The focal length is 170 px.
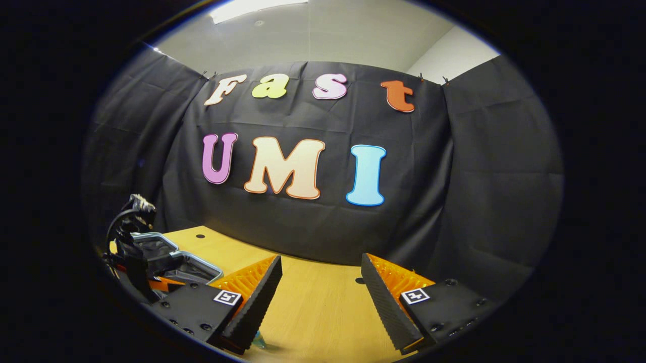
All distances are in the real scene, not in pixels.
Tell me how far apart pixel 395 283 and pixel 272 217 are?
2.396ft

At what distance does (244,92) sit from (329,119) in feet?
2.092

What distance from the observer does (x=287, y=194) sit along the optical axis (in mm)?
742

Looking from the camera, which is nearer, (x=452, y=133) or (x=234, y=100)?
(x=452, y=133)

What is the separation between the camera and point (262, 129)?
0.766 meters

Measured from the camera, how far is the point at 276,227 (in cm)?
74.3

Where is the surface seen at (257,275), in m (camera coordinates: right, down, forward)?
(-0.053, 0.081, 0.103)

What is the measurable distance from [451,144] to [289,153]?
0.881 meters

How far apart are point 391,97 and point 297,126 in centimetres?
57.2

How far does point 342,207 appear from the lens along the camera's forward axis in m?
0.721

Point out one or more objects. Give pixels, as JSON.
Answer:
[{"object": "open suitcase", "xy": [176, 262]}]

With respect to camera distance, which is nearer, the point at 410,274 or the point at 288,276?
the point at 410,274

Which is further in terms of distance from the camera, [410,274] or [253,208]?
[253,208]

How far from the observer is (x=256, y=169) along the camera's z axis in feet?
2.457

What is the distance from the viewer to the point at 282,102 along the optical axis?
787mm

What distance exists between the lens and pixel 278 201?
744mm

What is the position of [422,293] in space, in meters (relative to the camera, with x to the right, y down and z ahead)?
(0.057, 0.071, 0.059)

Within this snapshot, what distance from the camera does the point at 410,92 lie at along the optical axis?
72.6cm
